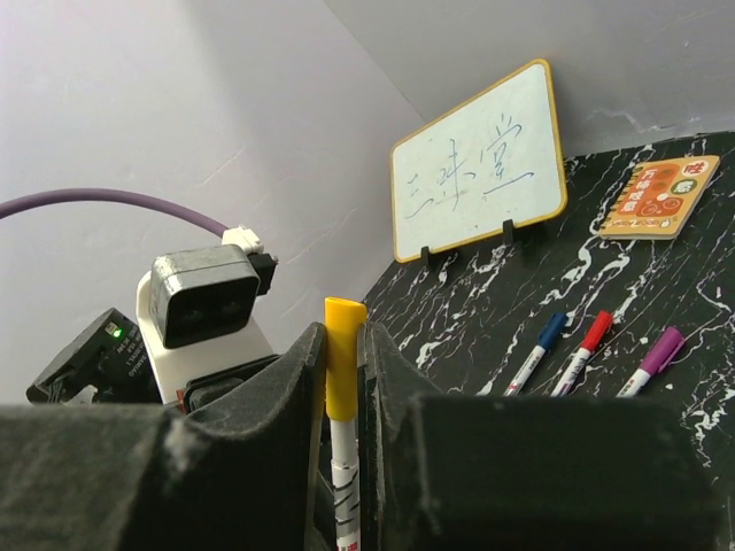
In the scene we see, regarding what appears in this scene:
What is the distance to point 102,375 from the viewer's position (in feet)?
0.783

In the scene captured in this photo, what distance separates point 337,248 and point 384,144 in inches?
8.26

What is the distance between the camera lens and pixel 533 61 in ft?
1.870

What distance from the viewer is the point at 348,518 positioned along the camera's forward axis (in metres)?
0.158

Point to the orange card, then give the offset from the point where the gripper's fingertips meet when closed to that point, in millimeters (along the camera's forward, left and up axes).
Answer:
(660, 199), offset (293, -297, 96)

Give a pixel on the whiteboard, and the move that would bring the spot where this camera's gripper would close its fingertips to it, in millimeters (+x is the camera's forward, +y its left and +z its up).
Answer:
(481, 161), offset (473, -165, 180)

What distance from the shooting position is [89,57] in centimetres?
63.4

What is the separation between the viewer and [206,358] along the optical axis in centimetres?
21.6

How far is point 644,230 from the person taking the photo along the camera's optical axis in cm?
43.1

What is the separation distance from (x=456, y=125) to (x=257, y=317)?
0.445 m

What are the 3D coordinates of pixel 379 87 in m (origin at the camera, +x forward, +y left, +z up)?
(0.809, -0.020, 0.345)

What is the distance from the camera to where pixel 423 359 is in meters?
0.564

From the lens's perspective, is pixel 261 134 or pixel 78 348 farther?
pixel 261 134

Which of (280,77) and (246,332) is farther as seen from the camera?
(280,77)

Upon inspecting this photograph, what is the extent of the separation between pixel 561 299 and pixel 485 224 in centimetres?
17.1

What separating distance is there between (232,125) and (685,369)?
2.209ft

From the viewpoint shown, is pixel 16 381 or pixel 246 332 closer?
pixel 246 332

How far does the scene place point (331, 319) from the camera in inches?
5.71

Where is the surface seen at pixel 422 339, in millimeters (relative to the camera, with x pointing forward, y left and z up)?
(596, -71, -78)
